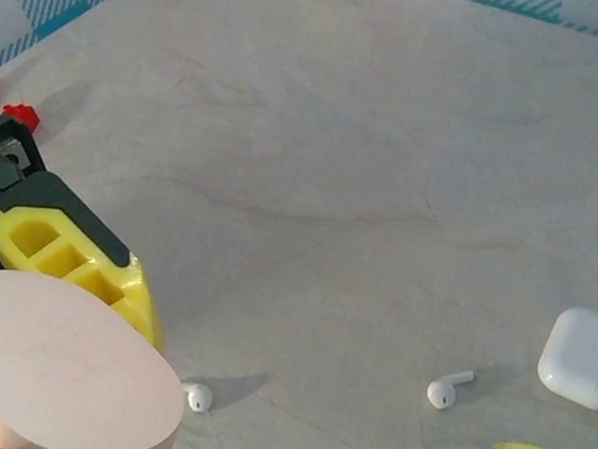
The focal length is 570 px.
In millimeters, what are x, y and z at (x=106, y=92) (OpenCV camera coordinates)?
(-202, -138, 583)

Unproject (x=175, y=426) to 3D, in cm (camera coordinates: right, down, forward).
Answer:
(-2.3, 3.8, 10.1)

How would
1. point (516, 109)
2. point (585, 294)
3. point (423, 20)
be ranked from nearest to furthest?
1. point (585, 294)
2. point (516, 109)
3. point (423, 20)

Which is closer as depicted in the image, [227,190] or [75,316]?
[75,316]

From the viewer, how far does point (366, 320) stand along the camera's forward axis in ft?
1.252

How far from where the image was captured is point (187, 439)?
33.8cm

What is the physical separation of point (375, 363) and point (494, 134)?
0.230 m

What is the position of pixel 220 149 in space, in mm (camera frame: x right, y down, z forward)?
(-71, -66, 507)

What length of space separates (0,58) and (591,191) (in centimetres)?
67.6

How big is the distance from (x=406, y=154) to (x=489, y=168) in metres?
0.065

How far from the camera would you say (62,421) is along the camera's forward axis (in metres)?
0.089

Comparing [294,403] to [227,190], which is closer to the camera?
[294,403]

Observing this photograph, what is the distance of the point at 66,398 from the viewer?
0.309 feet

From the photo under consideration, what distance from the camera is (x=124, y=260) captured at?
143mm

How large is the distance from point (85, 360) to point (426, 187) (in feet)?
1.244

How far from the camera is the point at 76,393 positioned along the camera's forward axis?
0.096 m

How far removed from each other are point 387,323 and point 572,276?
0.126m

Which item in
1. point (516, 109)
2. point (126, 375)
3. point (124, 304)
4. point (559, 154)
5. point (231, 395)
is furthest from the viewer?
point (516, 109)

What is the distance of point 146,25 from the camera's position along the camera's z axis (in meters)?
0.661

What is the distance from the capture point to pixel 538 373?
1.117 ft

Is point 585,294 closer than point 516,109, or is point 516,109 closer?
point 585,294

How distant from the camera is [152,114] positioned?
0.551 metres

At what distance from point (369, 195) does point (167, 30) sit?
34.5cm
